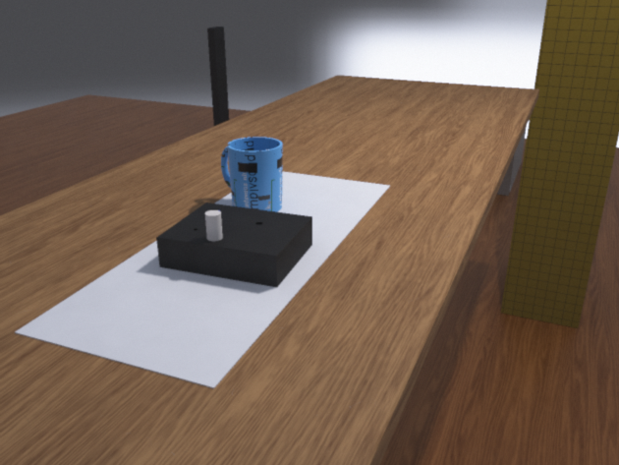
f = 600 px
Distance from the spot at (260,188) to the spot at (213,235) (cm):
17.3
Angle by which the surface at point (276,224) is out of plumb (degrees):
90
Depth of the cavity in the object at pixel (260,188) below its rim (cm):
9.1
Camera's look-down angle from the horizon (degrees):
24
